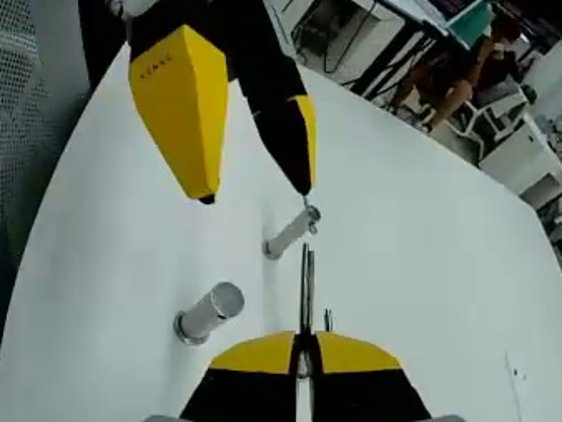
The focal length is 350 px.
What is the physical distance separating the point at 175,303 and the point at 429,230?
0.364 metres

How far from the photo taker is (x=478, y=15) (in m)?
1.397

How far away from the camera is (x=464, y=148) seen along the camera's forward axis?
10.551 feet

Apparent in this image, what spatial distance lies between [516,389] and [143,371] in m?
0.486

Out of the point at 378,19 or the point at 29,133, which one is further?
the point at 378,19

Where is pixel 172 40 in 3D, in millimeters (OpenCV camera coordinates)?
(-30, -46, 86)

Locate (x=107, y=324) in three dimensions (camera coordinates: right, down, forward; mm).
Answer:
(-108, 73, 194)

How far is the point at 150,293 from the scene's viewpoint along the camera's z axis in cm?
22.2

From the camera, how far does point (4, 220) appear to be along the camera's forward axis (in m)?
0.198

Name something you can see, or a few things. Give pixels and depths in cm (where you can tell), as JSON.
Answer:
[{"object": "thin cotter pin", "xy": [306, 289]}, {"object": "upright metal pin", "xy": [290, 233], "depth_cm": 27.2}]

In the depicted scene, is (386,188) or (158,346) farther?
(386,188)

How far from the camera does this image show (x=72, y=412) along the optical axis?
15.1 cm

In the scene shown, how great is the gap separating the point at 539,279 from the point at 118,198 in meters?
0.823

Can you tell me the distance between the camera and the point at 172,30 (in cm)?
8.6

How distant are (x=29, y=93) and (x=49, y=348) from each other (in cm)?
18.0

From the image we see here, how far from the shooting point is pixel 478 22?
1.412 metres

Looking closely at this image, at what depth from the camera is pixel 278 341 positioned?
0.107 m

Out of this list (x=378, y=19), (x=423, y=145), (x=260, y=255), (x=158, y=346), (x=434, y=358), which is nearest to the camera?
(x=158, y=346)
